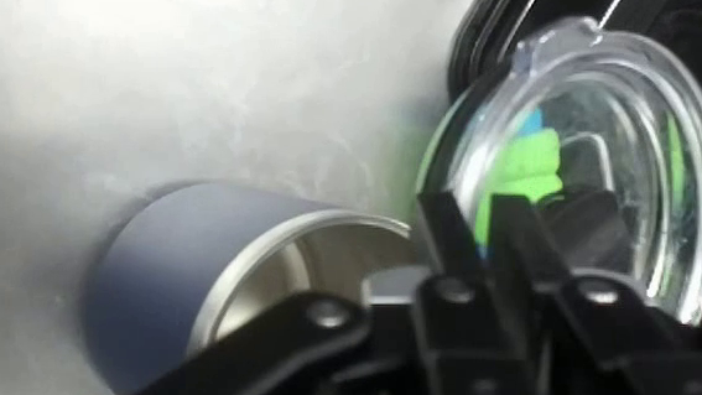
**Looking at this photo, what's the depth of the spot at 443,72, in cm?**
about 37.0 cm

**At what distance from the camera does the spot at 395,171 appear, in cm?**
about 36.5 cm

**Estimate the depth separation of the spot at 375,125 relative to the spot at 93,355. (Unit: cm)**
about 5.3 cm

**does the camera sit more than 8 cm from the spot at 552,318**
yep

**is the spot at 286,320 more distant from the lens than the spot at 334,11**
nope

